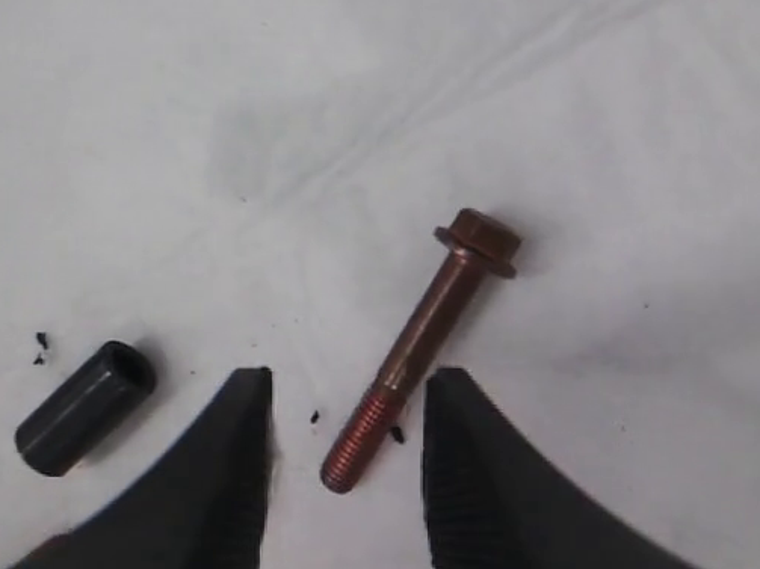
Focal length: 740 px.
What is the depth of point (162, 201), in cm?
19.3
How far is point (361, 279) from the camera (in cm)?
17.8
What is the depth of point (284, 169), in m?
0.186
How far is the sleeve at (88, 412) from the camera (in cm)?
17.9
